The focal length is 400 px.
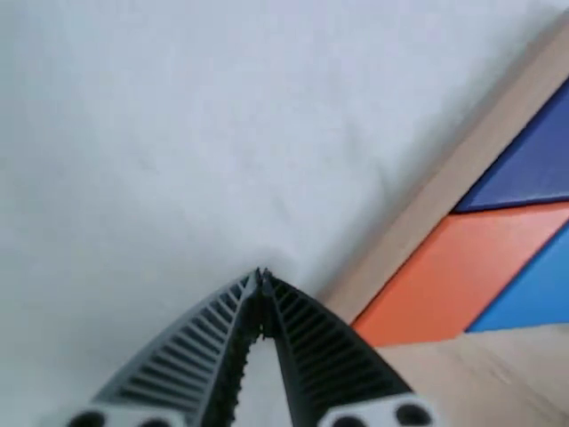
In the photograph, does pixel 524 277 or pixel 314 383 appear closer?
pixel 314 383

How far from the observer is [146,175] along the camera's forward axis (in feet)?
0.381

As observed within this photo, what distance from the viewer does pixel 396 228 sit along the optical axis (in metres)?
0.118

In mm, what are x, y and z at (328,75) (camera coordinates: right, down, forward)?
(12, -39, 110)

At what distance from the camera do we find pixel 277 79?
11.1cm

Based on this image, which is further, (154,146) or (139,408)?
(154,146)

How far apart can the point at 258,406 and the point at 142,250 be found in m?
0.062

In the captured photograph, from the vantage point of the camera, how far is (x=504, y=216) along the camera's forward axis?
0.115 meters

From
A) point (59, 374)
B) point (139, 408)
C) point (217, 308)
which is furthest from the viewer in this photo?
point (59, 374)

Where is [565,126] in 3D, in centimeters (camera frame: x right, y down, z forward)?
(7.5, -2.4, 10.7)

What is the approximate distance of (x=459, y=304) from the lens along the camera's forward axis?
0.400 feet

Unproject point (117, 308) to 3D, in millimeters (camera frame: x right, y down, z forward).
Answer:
(-51, 28, 124)

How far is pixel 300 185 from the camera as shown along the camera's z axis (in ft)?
0.381

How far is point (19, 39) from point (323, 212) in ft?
0.317

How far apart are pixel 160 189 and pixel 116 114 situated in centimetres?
2.4

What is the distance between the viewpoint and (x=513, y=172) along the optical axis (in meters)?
0.110

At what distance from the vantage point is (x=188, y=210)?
118 mm

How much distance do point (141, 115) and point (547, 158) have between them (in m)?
0.112

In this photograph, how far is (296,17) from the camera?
108 millimetres

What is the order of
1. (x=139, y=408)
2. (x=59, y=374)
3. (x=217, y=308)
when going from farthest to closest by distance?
(x=59, y=374) > (x=217, y=308) > (x=139, y=408)

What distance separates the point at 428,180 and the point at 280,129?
0.147 feet

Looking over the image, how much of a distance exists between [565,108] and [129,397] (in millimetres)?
127

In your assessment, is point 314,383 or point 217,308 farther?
point 217,308
